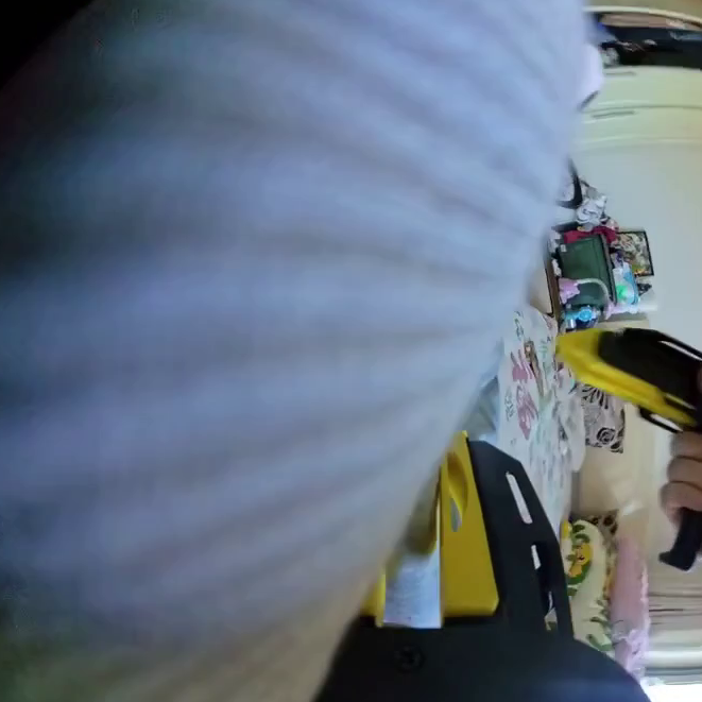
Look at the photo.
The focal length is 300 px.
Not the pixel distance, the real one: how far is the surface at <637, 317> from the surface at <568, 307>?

0.65 metres

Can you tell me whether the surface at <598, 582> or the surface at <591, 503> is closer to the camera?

the surface at <598, 582>

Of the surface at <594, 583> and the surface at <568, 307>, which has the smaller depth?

the surface at <594, 583>

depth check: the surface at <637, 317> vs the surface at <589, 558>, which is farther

the surface at <637, 317>

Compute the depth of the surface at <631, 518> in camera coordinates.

1.32 metres

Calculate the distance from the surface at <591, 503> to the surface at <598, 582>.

0.87 metres

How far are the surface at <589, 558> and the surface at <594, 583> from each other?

0.15 metres

